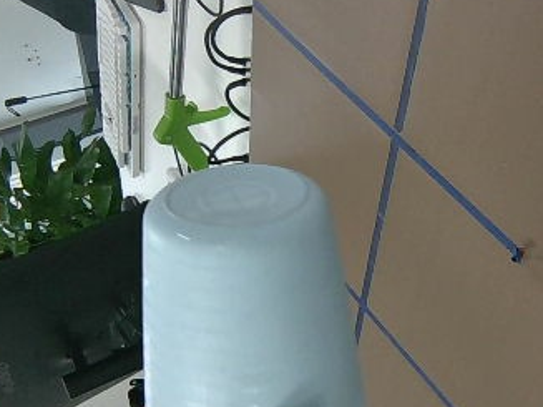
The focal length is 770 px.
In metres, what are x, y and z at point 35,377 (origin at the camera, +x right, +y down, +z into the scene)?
(-0.374, 0.278, 1.272)

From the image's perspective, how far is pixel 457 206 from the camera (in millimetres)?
623

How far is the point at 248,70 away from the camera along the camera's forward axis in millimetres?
948

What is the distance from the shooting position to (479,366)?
26.84 inches

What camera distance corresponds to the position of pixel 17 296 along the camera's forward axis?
1.113m

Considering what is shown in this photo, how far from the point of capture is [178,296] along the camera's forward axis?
0.789 ft

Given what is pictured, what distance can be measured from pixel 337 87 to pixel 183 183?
18.84 inches

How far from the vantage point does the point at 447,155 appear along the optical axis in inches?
23.98

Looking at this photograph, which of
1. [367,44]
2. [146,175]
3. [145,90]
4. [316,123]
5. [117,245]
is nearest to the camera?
[367,44]

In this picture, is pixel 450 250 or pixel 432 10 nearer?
pixel 432 10

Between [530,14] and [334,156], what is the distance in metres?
0.316

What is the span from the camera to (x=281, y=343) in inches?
9.45

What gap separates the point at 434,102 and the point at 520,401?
0.879 ft

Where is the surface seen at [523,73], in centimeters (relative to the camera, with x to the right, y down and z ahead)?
(16.8, -8.7, 50.4)

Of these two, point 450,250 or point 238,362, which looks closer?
point 238,362

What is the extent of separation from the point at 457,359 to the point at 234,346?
20.25 inches

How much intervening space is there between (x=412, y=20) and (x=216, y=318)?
411 millimetres

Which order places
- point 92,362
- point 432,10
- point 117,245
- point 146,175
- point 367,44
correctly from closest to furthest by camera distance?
point 432,10 < point 367,44 < point 117,245 < point 92,362 < point 146,175

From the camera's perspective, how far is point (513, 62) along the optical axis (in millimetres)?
508

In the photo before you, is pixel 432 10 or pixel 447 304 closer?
pixel 432 10

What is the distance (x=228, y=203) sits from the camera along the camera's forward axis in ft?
0.809

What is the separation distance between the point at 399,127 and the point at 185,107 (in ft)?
1.593

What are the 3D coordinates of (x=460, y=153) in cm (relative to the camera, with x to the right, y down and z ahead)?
(14.8, -3.9, 59.3)
